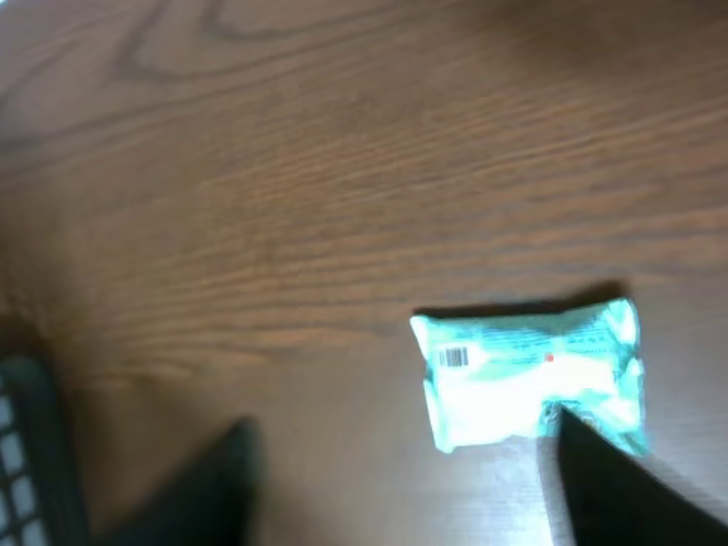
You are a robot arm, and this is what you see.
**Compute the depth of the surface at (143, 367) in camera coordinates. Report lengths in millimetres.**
418 mm or so.

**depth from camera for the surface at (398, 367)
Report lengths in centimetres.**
33.2 cm or so.

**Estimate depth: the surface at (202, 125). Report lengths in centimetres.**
37.6 cm, roughly.

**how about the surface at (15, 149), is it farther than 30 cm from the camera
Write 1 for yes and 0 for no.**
1

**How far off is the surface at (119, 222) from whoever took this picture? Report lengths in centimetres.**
It's about 41.5 cm away.

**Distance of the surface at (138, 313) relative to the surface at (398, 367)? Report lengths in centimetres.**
Roughly 22.6 cm in a straight line.

